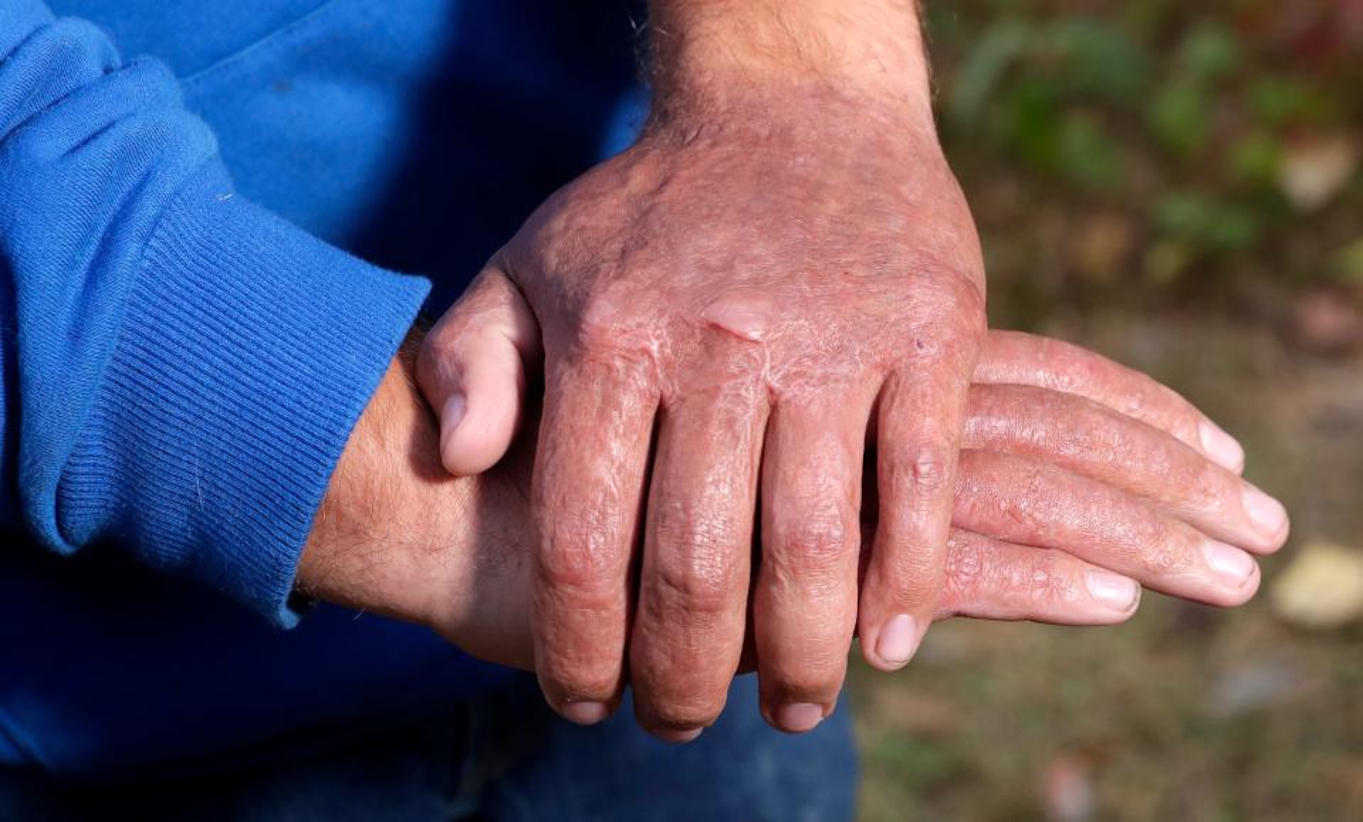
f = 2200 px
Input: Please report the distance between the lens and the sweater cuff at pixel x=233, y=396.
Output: 51.6cm
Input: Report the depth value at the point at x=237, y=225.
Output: 52.3cm
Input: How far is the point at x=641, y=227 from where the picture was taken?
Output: 52.5cm
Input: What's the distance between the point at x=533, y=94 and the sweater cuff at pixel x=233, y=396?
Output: 15.7cm
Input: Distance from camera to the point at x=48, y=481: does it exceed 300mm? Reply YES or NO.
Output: YES
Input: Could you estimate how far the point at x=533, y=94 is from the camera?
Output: 63.0cm
